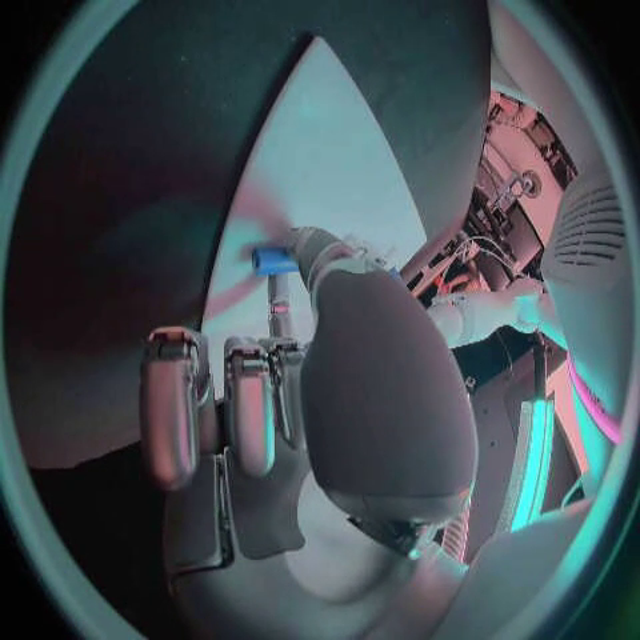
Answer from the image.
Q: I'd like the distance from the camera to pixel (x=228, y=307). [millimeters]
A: 134 mm
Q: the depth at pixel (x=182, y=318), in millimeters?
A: 109 mm
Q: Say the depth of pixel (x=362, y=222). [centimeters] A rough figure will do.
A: 15 cm
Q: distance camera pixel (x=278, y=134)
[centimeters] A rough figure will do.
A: 6 cm
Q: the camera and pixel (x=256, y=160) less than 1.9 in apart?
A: no
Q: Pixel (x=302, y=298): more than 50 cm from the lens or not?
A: no
